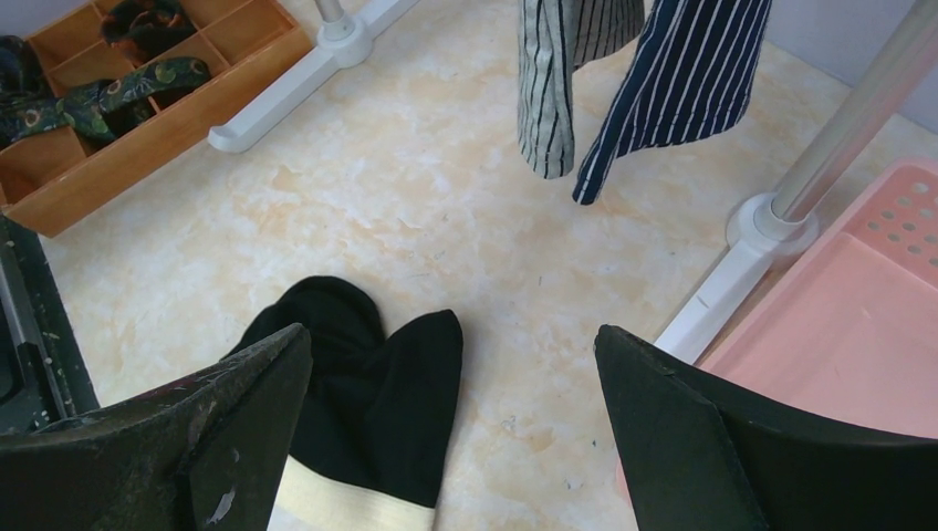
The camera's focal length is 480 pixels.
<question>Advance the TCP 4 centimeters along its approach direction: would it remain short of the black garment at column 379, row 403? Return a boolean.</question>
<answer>true</answer>
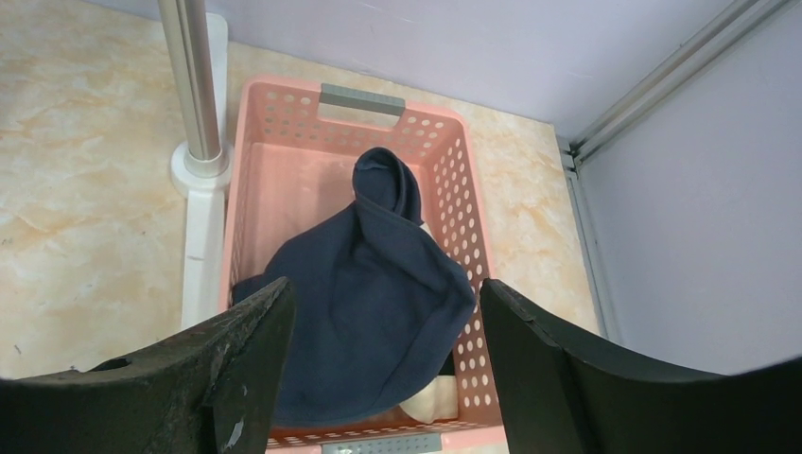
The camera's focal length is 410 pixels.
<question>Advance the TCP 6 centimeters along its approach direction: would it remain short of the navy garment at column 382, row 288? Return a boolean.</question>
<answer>true</answer>
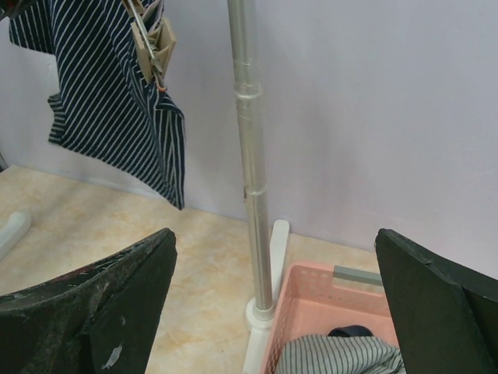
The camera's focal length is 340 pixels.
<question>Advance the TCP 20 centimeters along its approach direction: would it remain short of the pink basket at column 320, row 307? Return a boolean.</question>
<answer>false</answer>
